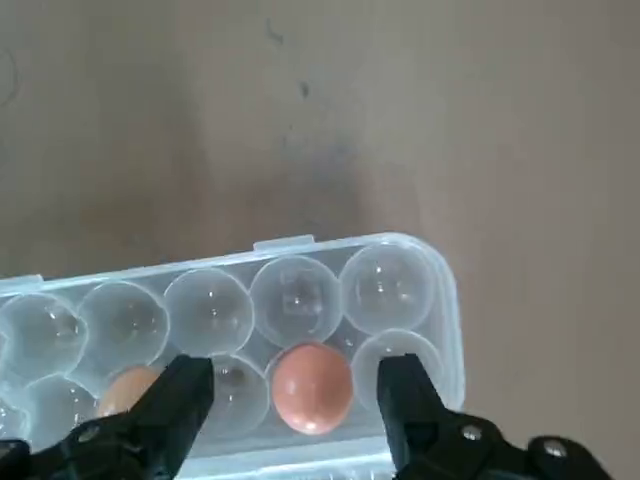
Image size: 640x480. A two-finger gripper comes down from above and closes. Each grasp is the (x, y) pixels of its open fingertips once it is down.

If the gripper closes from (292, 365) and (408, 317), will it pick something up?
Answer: No

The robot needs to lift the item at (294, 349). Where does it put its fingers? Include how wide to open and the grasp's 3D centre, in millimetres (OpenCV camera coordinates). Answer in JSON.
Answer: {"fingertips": [[254, 371], [371, 387]], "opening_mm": 63, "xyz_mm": [-5, 73, 207]}

